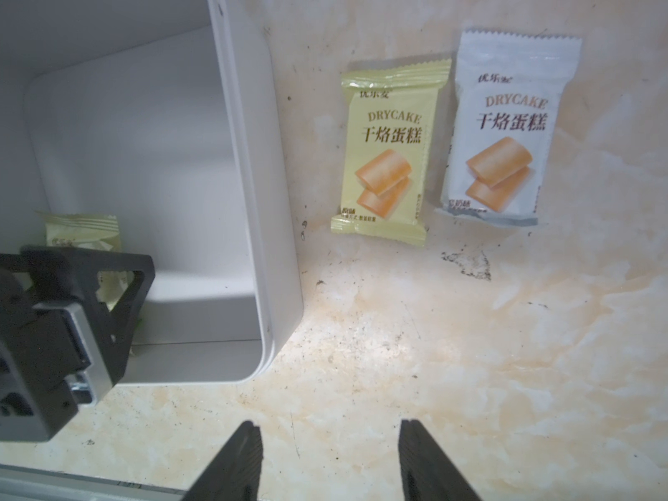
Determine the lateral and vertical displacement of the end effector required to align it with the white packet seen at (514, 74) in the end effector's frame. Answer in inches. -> 3.4 in right and 4.0 in up
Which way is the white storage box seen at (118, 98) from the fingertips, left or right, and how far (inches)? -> 5.4 in left
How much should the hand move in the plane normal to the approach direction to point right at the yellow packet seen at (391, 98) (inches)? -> 1.1 in right and 3.7 in up
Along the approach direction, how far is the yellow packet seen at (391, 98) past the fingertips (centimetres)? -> Roughly 10.1 cm
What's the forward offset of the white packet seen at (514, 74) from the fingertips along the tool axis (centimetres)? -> Roughly 9.6 cm
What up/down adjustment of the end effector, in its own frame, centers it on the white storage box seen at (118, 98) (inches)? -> 3.7 in up
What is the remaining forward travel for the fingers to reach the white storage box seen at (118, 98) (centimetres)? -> Roughly 13.9 cm
